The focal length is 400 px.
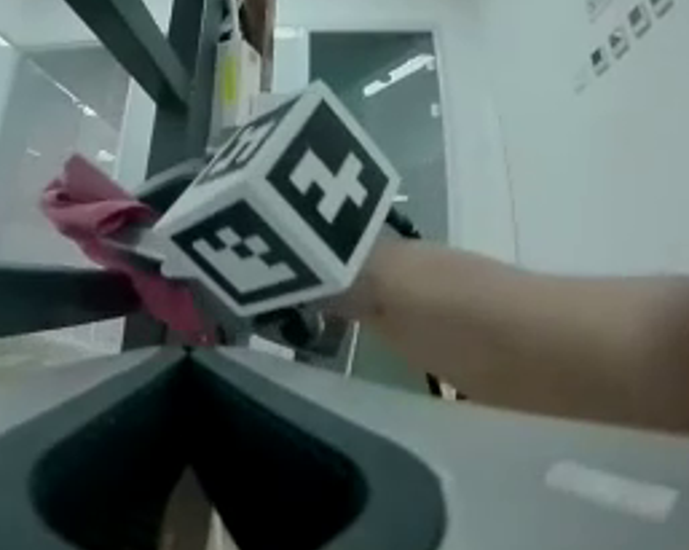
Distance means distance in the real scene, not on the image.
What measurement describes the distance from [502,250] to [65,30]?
327.6cm

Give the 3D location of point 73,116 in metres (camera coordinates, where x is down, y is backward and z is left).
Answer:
(-1.023, -2.147, 1.794)

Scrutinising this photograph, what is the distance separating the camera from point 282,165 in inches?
5.48

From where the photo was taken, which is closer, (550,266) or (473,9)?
(550,266)

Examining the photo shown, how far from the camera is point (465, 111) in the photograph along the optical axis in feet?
7.760

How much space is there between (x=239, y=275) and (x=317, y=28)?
2627mm

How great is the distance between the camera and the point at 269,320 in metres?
0.239

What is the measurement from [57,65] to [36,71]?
206mm

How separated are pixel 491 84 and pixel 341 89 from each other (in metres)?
0.897

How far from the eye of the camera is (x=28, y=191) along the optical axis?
210.9 cm

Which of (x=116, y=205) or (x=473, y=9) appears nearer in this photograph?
(x=116, y=205)

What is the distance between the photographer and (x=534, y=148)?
1.949 metres

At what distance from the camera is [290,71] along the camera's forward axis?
2281mm

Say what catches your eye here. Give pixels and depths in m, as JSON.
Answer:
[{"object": "cloth", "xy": [97, 224], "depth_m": 0.229}]

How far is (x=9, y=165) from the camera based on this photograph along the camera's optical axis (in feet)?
6.883

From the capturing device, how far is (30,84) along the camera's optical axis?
2.103m

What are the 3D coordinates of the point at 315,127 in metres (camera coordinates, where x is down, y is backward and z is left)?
(-0.056, -0.151, 0.009)
